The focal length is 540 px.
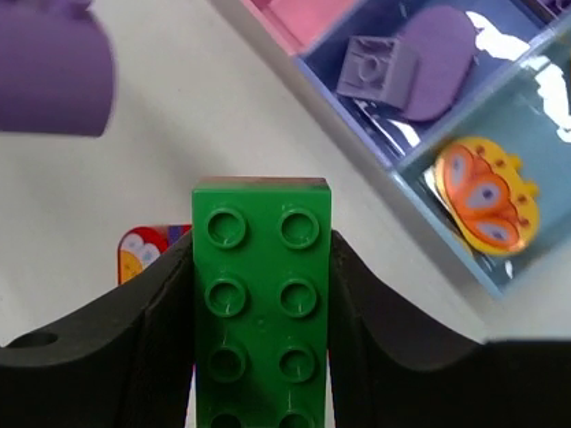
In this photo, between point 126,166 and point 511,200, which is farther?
point 126,166

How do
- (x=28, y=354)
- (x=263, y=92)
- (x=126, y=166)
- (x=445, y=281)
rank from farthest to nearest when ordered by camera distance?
(x=126, y=166) → (x=263, y=92) → (x=445, y=281) → (x=28, y=354)

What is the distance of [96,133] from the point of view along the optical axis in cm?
12.0

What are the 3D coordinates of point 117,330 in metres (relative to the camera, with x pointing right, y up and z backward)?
(-0.025, -0.017, -0.081)

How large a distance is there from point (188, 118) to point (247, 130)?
4.5cm

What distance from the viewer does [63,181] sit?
15.92 inches

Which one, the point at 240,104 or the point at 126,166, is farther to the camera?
the point at 126,166

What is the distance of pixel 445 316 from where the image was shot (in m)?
0.316

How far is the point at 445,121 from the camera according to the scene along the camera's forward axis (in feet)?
0.803

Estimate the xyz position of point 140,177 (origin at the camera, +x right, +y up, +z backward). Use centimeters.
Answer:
(-10.3, 2.7, -38.2)

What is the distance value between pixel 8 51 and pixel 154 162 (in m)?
0.280

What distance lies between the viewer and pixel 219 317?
0.127 metres

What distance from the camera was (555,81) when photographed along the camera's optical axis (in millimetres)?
288

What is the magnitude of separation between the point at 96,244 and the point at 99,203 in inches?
1.19

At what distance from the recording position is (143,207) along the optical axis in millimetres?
381

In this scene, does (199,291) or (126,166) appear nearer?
(199,291)

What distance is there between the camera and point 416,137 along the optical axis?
11.71 inches

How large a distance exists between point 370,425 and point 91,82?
0.285ft

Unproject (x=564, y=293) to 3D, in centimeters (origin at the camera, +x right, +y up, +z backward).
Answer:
(15.3, -4.3, -29.4)

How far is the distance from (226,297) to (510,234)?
19.2 centimetres

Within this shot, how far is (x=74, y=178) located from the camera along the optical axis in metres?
0.401

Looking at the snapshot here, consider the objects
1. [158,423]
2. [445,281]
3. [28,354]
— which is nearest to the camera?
[28,354]

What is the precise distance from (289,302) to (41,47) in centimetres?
7.6
